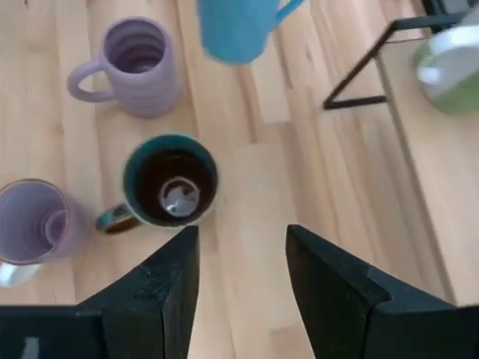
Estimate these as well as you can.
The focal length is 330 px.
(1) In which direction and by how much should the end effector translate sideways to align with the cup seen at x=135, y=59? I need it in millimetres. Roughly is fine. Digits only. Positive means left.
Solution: +114
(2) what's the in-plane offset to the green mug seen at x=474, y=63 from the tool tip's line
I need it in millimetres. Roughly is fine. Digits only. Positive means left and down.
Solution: [-188, -54]
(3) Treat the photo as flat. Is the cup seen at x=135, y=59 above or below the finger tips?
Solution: above
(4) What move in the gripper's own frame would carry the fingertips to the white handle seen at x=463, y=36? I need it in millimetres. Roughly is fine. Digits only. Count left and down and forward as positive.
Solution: [-171, -72, +162]
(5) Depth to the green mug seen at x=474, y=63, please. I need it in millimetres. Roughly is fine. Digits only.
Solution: 246
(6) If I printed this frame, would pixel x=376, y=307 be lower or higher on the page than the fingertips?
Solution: lower
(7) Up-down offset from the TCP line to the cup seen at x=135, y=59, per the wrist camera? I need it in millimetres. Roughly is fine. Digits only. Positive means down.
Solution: -56
